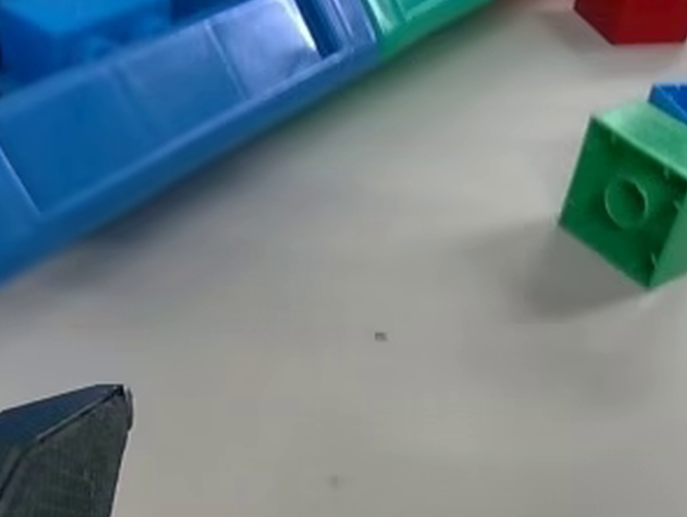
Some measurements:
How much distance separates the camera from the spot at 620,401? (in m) 0.180 m
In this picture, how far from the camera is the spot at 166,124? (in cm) 18.7 cm
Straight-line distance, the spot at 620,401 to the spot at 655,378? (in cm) 1.2 cm
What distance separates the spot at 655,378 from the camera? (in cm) 18.7 cm
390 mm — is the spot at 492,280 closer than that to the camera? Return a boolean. true
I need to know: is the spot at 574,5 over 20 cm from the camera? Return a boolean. true
